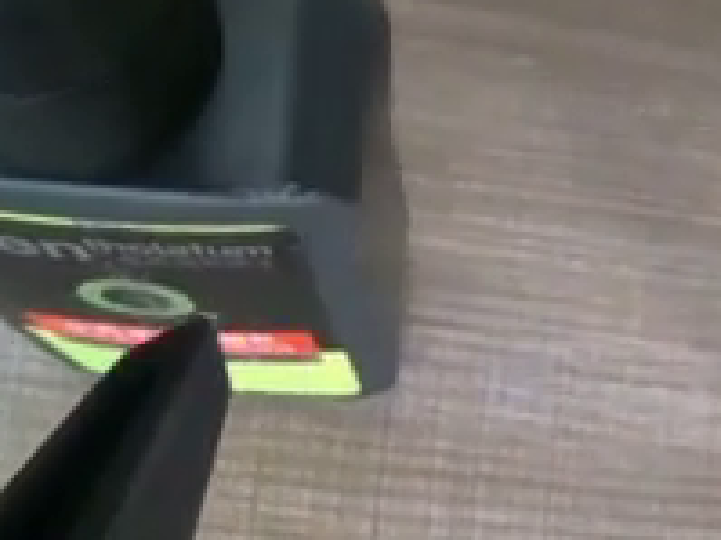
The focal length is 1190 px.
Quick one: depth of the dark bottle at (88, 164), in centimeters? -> approximately 13.4cm
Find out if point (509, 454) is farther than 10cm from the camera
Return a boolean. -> true
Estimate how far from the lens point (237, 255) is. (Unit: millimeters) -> approximately 151mm
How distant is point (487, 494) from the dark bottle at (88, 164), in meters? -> approximately 0.117m
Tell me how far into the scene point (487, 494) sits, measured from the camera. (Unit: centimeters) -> approximately 22.4cm
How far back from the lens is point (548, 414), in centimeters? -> approximately 22.9cm
